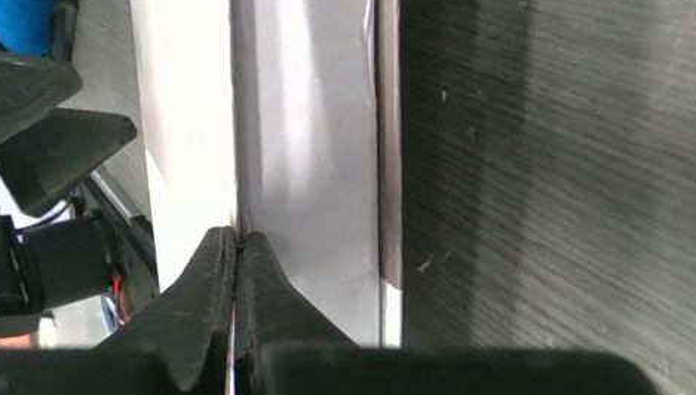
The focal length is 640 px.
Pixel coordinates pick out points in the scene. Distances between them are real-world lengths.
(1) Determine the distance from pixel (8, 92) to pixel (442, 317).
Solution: 18.8 cm
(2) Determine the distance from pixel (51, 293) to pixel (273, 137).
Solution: 37.0 cm
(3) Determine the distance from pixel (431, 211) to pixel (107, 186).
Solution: 34.2 cm
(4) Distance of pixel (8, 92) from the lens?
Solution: 24.3 cm
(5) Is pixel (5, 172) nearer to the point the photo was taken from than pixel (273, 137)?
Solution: no
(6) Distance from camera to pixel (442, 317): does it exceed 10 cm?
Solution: yes
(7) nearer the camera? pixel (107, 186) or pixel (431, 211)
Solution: pixel (431, 211)
